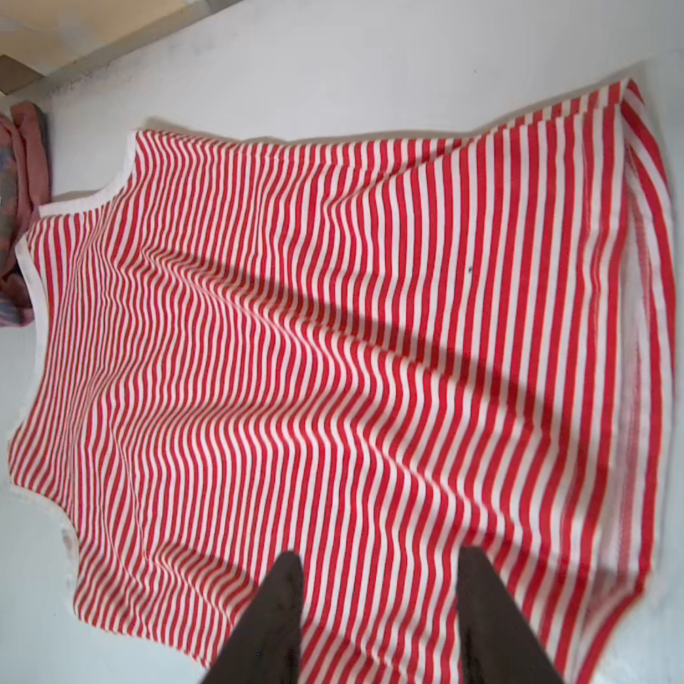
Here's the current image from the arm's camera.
Question: Guess how far the striped cloth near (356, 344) is from the lens.
Answer: 284 mm.

Question: What's the sideways correction so the jaws line up with the striped cloth?
Answer: Left 10 mm.

